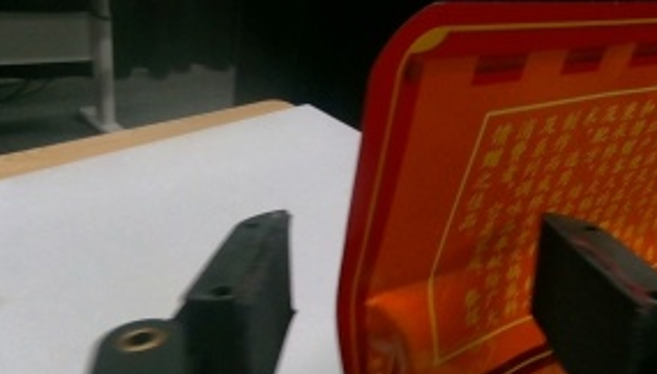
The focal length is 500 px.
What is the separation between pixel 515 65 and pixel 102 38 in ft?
5.629

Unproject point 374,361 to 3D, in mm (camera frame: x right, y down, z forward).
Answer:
(10, 39, 108)

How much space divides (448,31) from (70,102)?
6.905 feet

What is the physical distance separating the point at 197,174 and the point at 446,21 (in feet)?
1.330

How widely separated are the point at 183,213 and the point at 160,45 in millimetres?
1686

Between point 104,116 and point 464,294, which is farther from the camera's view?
point 104,116

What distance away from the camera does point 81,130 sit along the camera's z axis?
176.7 centimetres

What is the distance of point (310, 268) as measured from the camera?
38.6 cm

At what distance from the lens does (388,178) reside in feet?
0.307

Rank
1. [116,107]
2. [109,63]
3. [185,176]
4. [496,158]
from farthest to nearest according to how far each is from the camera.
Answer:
[116,107], [109,63], [185,176], [496,158]

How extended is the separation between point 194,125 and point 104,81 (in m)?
1.250

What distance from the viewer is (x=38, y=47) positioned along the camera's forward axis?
5.154 feet

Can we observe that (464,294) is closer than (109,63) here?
Yes

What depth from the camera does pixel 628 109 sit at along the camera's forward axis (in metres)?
0.122

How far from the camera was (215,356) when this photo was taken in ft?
0.241

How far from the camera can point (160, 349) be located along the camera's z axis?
6.4 cm

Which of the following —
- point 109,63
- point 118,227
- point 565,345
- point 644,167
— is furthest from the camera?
point 109,63

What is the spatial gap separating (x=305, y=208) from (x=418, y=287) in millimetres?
351

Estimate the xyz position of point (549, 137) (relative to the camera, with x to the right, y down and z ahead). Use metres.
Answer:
(0.051, -0.011, 0.112)

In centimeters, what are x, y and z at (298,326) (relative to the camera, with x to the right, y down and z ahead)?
(-2.0, 9.4, 33.3)

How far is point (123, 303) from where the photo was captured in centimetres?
32.1

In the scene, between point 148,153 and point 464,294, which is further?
point 148,153

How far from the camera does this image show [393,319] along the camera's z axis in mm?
102
